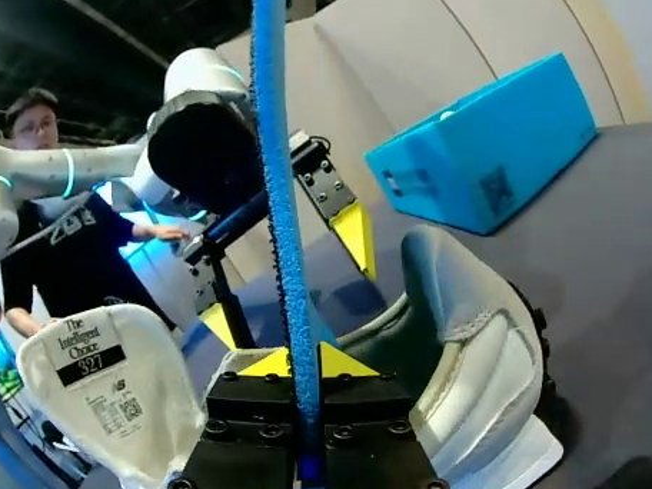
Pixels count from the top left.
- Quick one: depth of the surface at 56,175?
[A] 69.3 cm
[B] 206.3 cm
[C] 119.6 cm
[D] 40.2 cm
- [D]
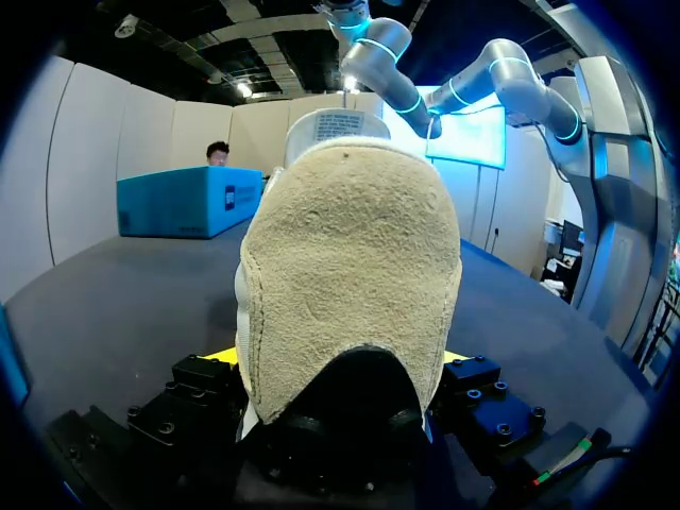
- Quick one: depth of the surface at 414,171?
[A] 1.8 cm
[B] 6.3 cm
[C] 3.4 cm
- [B]
